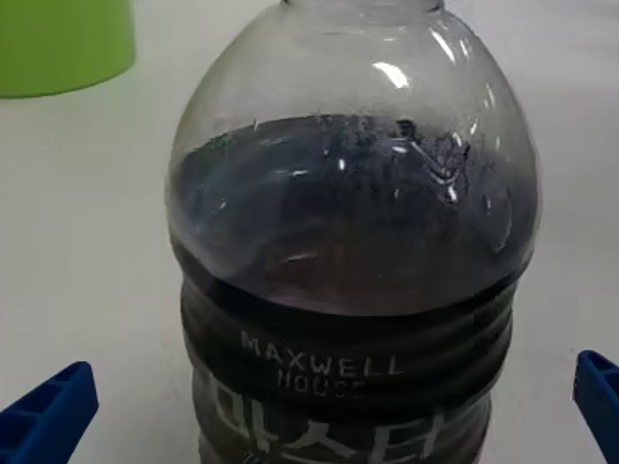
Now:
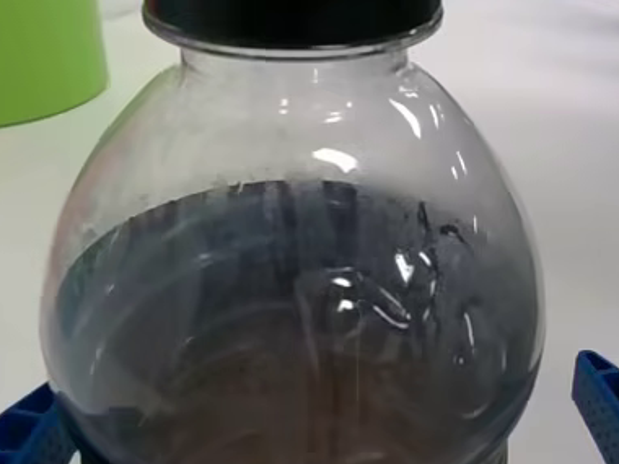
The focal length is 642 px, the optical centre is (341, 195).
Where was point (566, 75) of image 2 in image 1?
[572, 58]
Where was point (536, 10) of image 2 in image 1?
out of view
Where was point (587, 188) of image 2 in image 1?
[588, 160]
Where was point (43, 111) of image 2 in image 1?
[79, 84]
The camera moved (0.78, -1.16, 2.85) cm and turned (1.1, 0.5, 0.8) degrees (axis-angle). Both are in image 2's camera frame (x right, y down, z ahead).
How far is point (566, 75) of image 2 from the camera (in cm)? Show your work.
In image 1: (572, 58)
Lens distortion: small
Corrected for the turn = (572, 58) rotated by (-1.1, -0.5, -0.8) degrees = (563, 68)
Shift in y = 68 - 75 = -7 px, too small to triangulate
Estimated depth ≈ 51.5 cm
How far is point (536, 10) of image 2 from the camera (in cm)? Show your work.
In image 1: out of view, so can't triangulate
Estimated depth ≈ 68.5 cm
